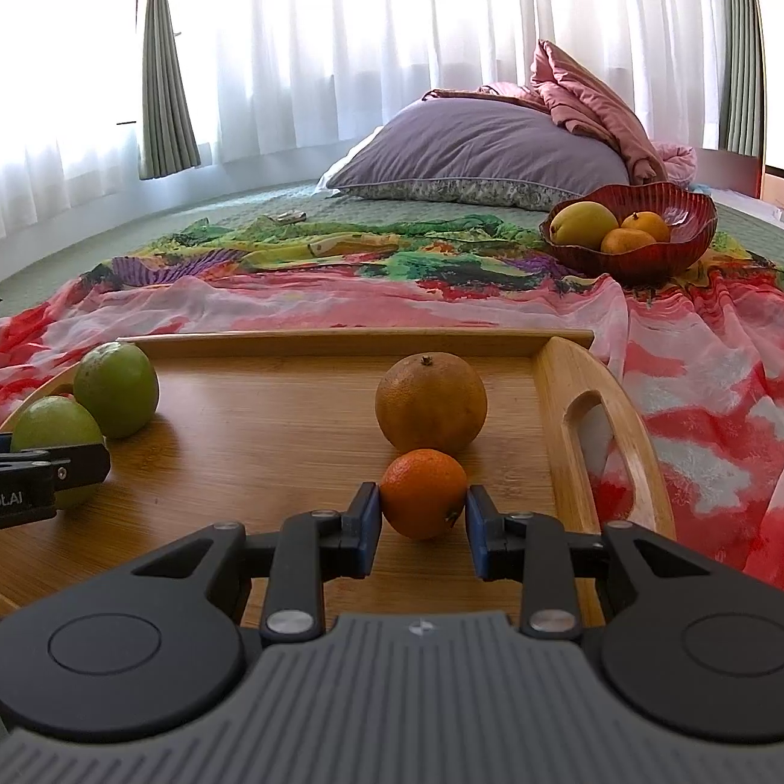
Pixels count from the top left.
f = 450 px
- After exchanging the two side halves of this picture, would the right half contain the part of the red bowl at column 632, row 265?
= no
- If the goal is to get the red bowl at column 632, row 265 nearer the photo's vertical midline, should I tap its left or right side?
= right
